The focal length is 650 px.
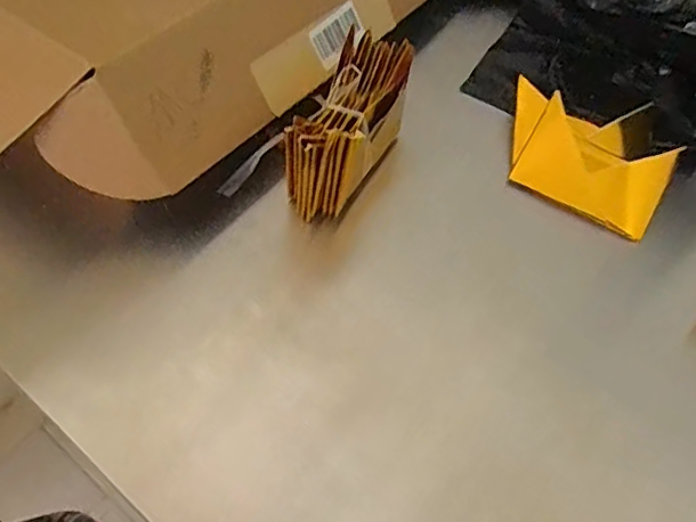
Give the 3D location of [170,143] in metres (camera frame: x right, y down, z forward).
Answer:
(-0.108, -0.072, 0.392)

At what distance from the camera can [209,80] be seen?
1.325 ft

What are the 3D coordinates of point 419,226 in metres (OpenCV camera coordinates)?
(0.049, -0.024, 0.442)

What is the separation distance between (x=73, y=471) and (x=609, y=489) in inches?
35.76

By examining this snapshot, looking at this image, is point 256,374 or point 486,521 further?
point 256,374

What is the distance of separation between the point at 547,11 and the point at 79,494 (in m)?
0.954

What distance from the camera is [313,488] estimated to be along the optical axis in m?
0.344

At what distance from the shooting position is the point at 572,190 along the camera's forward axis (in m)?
0.450

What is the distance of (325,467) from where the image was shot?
0.351 meters

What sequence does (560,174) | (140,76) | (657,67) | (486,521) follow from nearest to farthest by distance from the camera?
(486,521)
(140,76)
(560,174)
(657,67)

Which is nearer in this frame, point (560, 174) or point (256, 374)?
point (256, 374)

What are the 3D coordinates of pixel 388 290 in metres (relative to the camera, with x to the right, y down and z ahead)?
(0.026, 0.019, 0.416)

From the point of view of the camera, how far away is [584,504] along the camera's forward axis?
1.125 feet

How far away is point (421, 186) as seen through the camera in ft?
1.505

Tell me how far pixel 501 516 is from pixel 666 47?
0.375 metres

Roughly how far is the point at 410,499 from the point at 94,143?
266mm

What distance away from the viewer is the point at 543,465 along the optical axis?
357mm

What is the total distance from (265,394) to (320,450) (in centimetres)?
4.5

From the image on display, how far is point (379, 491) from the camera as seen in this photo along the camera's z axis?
34.4 centimetres

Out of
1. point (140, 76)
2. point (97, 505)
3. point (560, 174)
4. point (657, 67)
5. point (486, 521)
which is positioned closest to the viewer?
point (486, 521)

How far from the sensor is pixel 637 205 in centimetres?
44.0

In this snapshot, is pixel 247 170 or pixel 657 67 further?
pixel 657 67

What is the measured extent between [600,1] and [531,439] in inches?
13.25
